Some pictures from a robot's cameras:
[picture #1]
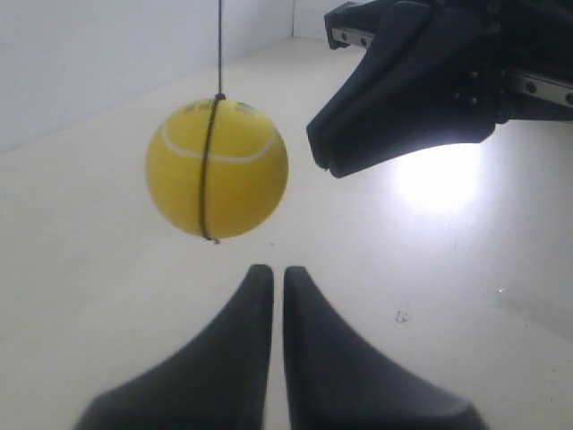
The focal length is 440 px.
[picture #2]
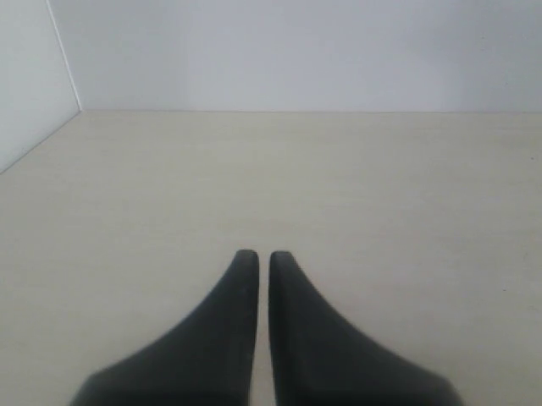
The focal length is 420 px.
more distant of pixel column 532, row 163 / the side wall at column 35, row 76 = The side wall at column 35, row 76.
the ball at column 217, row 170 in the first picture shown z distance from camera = 13.0 centimeters.
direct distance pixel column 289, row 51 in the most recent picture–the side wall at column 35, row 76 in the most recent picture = 38.4 centimeters.
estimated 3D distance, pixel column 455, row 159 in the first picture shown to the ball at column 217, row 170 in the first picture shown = 47.3 centimeters.
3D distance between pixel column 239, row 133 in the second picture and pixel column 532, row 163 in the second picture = 39.5 centimeters.
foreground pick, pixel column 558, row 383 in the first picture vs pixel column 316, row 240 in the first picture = Pixel column 558, row 383 in the first picture.
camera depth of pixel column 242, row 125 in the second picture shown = 67.1 centimeters.
